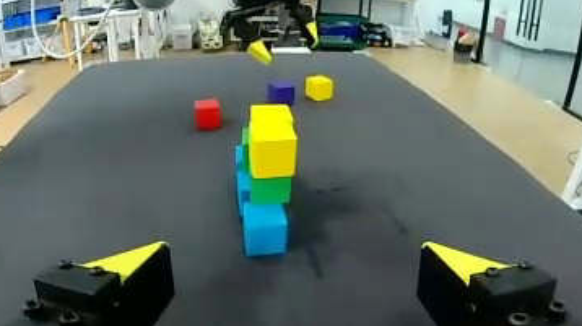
1. To get to the purple cube at (282, 91), what vertical direction in the photo does the yellow cube at (273, 140) need to move in?
Up.
2. i need to know: does the purple cube at (282, 91) go farther from the camera or closer to the camera when it's moved to the yellow cube at (273, 140)?
Closer.
3. Would the yellow cube at (273, 140) be narrow enough to fit between fingers spread 0.07 metres apart? Return a boolean.
True
4. Which is true of the red cube at (208, 111) compared with the yellow cube at (273, 140): it is farther from the camera, or it is closer to the camera?
Farther.
